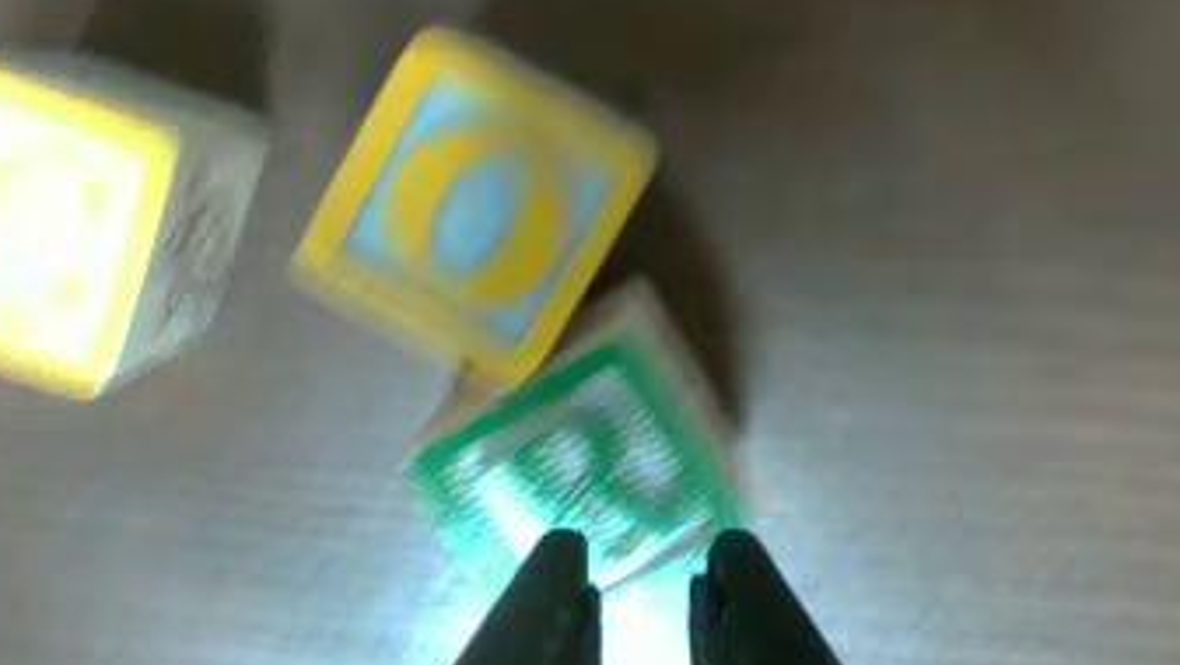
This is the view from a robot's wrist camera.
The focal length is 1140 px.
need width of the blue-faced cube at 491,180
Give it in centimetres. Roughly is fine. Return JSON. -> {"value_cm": 3}
